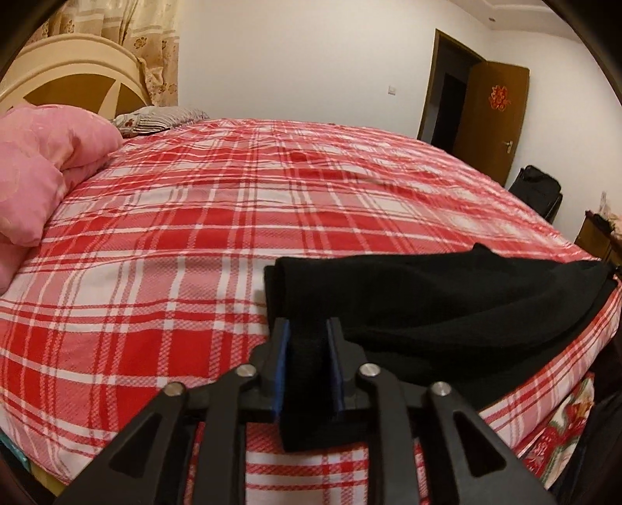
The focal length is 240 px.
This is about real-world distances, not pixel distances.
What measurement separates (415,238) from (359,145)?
0.600 meters

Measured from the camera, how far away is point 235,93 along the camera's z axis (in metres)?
1.616

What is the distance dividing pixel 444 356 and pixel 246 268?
158 mm

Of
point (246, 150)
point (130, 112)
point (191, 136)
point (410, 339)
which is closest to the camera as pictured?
point (410, 339)

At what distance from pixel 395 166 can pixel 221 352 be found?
2.000 ft

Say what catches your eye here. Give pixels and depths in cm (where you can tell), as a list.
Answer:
- pink quilt (42, 166)
- black pants (446, 310): 15.4 cm
- striped pillow (155, 118): 72.8 cm
- red plaid sheet (233, 232): 21.7 cm

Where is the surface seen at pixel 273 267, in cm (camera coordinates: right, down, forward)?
(-2.3, 0.2, 17.7)

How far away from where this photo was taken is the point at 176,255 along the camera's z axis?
7.20 inches

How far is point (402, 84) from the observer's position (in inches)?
70.56

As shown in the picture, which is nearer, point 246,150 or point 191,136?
point 246,150

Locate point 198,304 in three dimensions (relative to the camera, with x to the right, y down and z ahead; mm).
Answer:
(-74, 28, 154)

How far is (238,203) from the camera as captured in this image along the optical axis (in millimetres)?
265

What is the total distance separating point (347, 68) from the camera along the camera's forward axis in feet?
5.407

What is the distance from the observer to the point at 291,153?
0.479m

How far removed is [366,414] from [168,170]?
1.472 feet

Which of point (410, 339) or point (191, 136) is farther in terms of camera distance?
point (191, 136)

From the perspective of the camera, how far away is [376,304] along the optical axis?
0.523 feet

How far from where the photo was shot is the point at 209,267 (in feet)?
0.582
